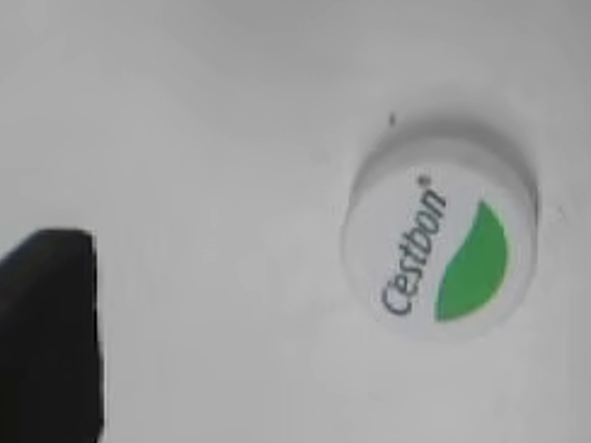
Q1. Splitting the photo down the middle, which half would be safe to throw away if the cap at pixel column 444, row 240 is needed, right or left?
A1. left

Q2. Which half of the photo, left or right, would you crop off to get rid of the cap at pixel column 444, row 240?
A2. right

